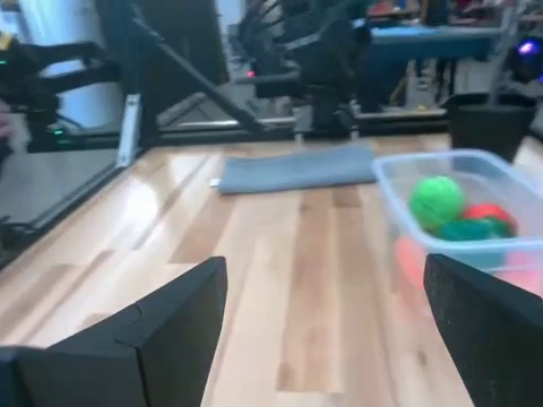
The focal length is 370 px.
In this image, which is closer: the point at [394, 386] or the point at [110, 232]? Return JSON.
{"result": "point at [394, 386]"}

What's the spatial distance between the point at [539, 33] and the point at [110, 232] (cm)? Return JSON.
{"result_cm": 510.8}

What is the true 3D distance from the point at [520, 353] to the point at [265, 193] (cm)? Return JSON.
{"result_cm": 46.5}

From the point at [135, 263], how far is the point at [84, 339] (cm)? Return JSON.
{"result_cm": 36.2}

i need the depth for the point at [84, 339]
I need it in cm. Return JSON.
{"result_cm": 6.2}

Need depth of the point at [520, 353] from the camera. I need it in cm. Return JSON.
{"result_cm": 6.5}

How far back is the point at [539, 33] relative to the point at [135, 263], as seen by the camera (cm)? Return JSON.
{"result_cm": 353.4}

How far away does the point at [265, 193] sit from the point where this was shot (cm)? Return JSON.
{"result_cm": 52.5}

